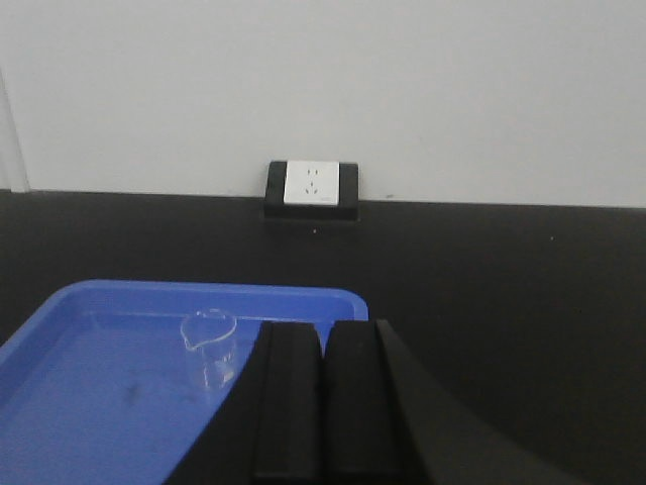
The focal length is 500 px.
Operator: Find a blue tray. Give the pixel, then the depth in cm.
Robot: (91, 405), 43.6 centimetres
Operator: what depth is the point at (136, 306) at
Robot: ~54.9 centimetres.
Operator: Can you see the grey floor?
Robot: No.
